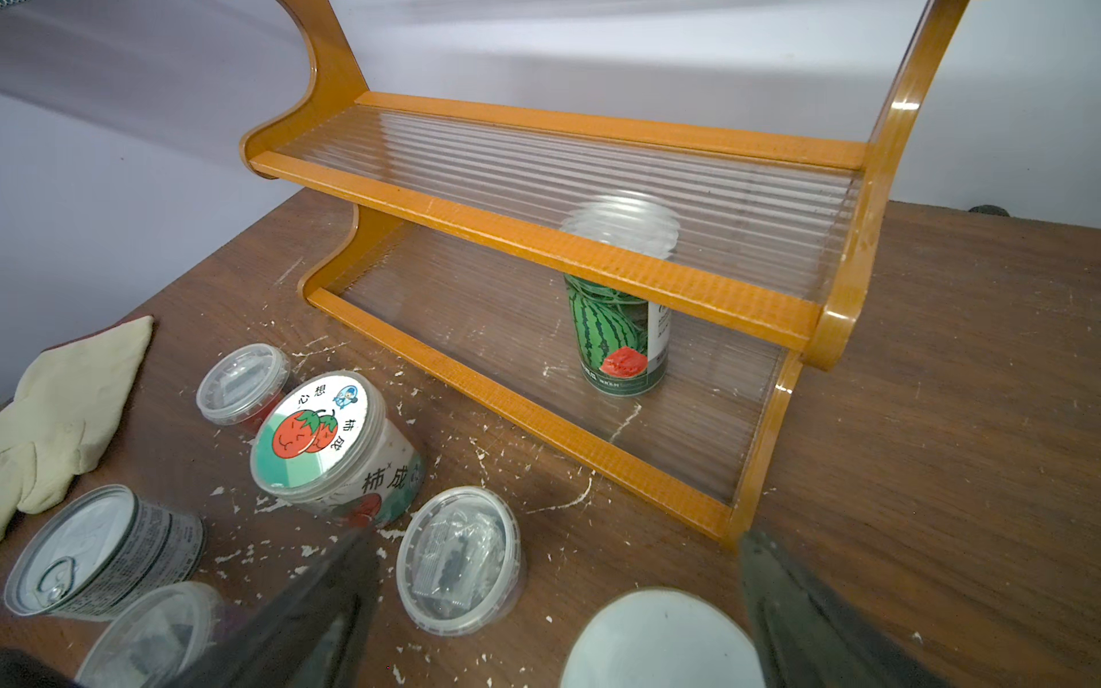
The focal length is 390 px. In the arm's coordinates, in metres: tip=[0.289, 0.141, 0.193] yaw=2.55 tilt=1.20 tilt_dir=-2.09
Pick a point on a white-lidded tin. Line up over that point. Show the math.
White-lidded tin: at (661, 644)
Where the gripper would land: (587, 613)
Gap right in the picture ≈ 0.028 m
Gap up in the picture ≈ -0.009 m
Picture right, in the arm's axes = (cos(yaw), sin(yaw)) = (cos(2.55), sin(2.55)) = (-0.830, 0.558)
Picture up, in the arm's axes = (-sin(yaw), cos(yaw)) = (-0.558, -0.830)
Move = gap right · picture right + gap up · picture up = 0.028 · (-0.830, 0.558) + (-0.009) · (-0.558, -0.830) = (-0.018, 0.023) m
Target = tip + move = (0.289, 0.141) + (-0.018, 0.023) = (0.271, 0.164) m
Distance to move = √((-0.018)² + 0.023²) = 0.029 m
Lined up already (within 0.02 m)? 0.029 ≥ 0.02, so no
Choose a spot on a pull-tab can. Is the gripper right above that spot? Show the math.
Pull-tab can: at (101, 554)
Where the gripper would land: (587, 613)
Gap right in the picture ≈ -0.317 m
Gap up in the picture ≈ 0.038 m
Picture right, in the arm's axes = (cos(yaw), sin(yaw)) = (cos(2.55), sin(2.55)) = (-0.830, 0.558)
Picture up, in the arm's axes = (-sin(yaw), cos(yaw)) = (-0.558, -0.830)
Move = gap right · picture right + gap up · picture up = -0.317 · (-0.830, 0.558) + 0.038 · (-0.558, -0.830) = (0.242, -0.208) m
Target = tip + move = (0.289, 0.141) + (0.242, -0.208) = (0.531, -0.067) m
Distance to move = √(0.242² + (-0.208)²) = 0.319 m
Lined up (within 0.02 m)? 0.319 ≥ 0.02, so no
